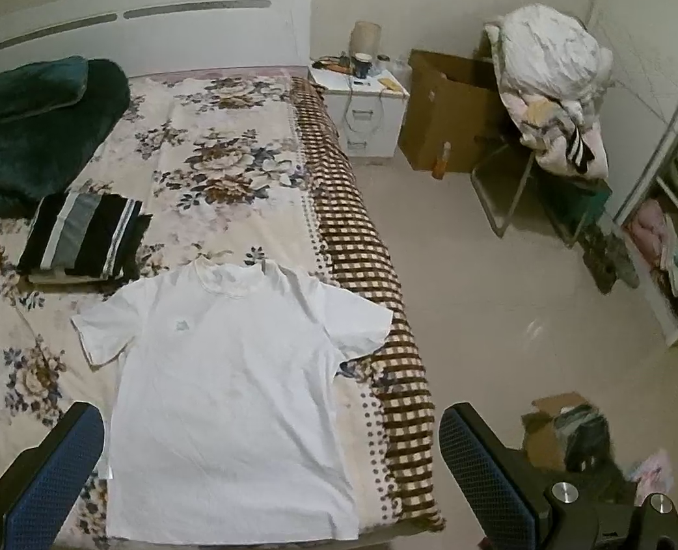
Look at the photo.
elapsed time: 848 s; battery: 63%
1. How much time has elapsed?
848 seconds
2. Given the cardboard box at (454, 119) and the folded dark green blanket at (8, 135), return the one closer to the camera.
the folded dark green blanket
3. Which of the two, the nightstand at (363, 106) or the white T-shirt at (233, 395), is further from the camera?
the nightstand
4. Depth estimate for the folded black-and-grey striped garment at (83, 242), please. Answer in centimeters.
~82 centimeters
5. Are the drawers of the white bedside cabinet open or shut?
The drawers are shut.
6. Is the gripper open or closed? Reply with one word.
Open
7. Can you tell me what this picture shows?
A gripper is held over a bed with a floral cover, where a white T-shirt is spread out near a striped folded cloth and dark green bedding, with a bedside cabinet, boxes and a laundry-piled chair beyond.
